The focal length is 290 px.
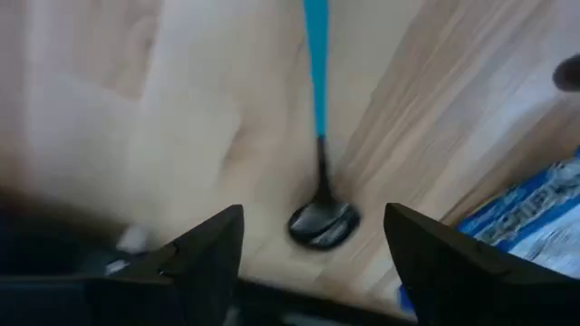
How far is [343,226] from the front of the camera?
180mm

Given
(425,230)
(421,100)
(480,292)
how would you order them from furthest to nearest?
(421,100) → (425,230) → (480,292)

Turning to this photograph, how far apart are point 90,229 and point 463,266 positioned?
0.19 m

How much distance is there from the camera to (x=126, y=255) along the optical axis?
15.6cm

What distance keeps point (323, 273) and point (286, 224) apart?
5.6 centimetres

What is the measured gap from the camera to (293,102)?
134 mm

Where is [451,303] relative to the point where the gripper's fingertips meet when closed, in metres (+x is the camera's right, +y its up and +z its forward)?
(0.029, -0.014, -0.039)

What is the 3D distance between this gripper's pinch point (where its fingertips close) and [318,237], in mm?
79

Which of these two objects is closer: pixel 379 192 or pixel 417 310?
pixel 417 310

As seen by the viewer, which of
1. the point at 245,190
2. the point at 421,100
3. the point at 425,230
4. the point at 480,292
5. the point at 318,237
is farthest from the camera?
the point at 318,237

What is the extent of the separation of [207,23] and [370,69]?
0.228 feet

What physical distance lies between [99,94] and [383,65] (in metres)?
0.12

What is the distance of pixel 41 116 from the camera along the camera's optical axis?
5.07 inches

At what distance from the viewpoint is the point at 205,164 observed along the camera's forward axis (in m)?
0.15

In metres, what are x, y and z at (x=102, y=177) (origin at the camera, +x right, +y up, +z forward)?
(-0.096, -0.006, 0.149)

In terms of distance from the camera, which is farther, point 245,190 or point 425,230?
point 245,190

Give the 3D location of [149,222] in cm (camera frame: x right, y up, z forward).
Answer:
(-8.1, -3.2, 16.7)

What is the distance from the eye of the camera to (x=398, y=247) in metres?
0.10

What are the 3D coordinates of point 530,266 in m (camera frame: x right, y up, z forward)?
(0.052, -0.022, 0.063)

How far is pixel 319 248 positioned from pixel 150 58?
0.14 m

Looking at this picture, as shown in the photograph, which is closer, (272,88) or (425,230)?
(425,230)

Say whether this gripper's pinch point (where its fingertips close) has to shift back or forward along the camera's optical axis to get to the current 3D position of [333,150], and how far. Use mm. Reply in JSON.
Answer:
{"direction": "forward", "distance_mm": 40}

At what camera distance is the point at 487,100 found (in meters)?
0.14

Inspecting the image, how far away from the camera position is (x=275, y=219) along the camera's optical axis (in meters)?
0.17

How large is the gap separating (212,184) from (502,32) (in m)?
0.15

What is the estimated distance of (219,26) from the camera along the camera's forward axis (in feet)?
0.38

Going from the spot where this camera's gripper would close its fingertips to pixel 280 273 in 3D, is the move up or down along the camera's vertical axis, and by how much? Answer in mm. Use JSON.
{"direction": "down", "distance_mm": 55}
